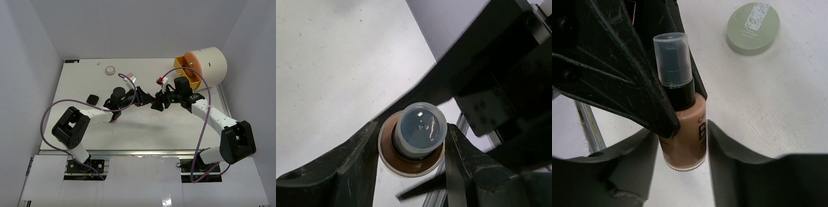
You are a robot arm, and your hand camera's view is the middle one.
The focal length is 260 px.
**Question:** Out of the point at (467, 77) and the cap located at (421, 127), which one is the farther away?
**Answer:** the point at (467, 77)

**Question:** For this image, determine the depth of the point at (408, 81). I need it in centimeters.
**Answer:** around 49.5 cm

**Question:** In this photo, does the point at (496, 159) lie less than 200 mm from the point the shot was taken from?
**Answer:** yes

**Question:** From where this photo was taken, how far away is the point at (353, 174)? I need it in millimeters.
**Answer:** around 85 mm

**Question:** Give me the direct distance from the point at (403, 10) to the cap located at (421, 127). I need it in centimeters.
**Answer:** around 50.5 cm

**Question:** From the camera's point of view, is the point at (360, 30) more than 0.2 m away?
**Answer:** yes

